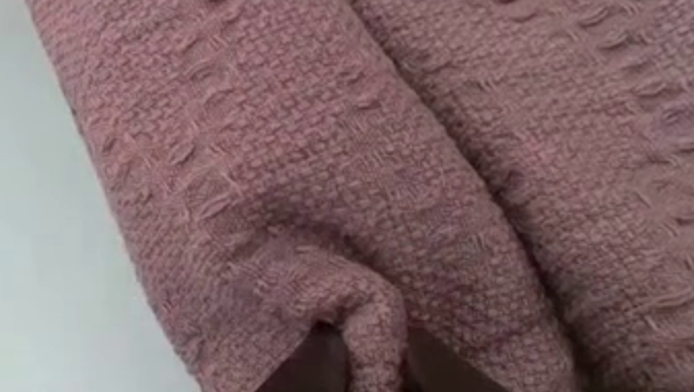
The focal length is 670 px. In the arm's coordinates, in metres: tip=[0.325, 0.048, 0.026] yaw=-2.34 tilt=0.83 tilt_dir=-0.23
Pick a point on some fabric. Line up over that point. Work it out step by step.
Fabric: at (530, 110)
Where the gripper would land: (411, 375)
Offset right in the picture ≈ 0.028 m
Offset up in the picture ≈ 0.049 m
Picture right, in the arm's axes = (cos(yaw), sin(yaw)) = (cos(-2.34), sin(-2.34)) = (-0.696, -0.718)
Picture up, in the arm's axes = (-sin(yaw), cos(yaw)) = (0.718, -0.696)
Move = offset right · picture right + offset up · picture up = 0.028 · (-0.696, -0.718) + 0.049 · (0.718, -0.696) = (0.016, -0.054) m
Target = tip + move = (0.325, 0.048) + (0.016, -0.054) = (0.341, -0.006) m
Distance to move = √(0.016² + (-0.054)²) = 0.056 m
Lined up before the move (within 0.02 m)? 0.056 ≥ 0.02, so no
